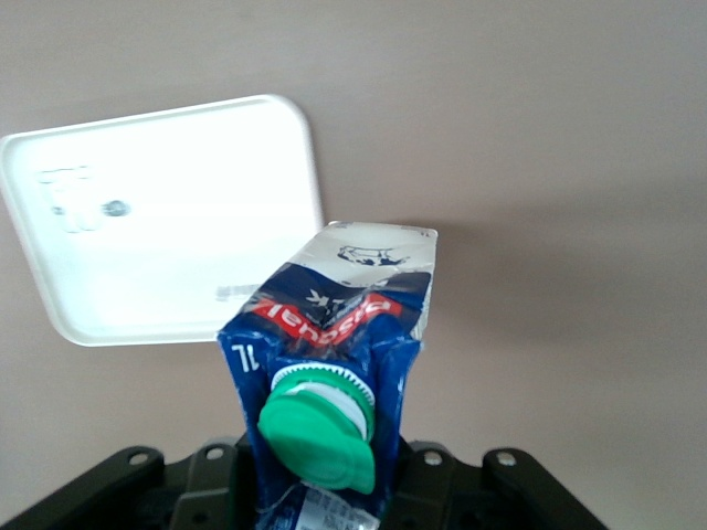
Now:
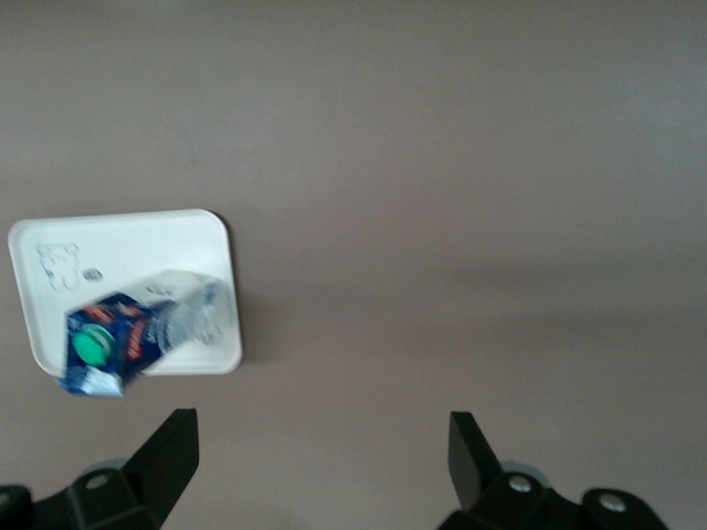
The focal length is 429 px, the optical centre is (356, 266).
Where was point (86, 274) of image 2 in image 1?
[106, 208]
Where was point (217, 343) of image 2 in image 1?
hidden
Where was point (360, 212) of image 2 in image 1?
[522, 78]
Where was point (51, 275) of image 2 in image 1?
[60, 214]
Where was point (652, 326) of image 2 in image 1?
out of view
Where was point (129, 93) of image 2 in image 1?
out of view
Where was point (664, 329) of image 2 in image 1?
out of view
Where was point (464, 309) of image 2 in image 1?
[689, 228]
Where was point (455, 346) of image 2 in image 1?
[668, 286]
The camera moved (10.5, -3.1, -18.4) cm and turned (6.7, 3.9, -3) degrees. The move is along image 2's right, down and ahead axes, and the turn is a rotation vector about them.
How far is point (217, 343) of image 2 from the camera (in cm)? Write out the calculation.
Same point in image 1: hidden, so can't triangulate
Depth ≈ 57.4 cm
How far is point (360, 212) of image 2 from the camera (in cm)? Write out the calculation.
Same point in image 1: (522, 78)
Lens distortion: small
Without the rotation = (522, 78) rotated by (-6.7, -3.9, 3) degrees = (491, 146)
Disparity in x = 491 - 360 = 131 px
Pixels from centre = 491 - 356 = 135 px
Depth = (focal length * move right - pixels from centre * move ahead) / disparity = (429 * 10.5 - 135 * (-18.4)) / 131 = (4504.5 - (-2484)) / 131 = 6988.5 / 131 = 53.3 cm
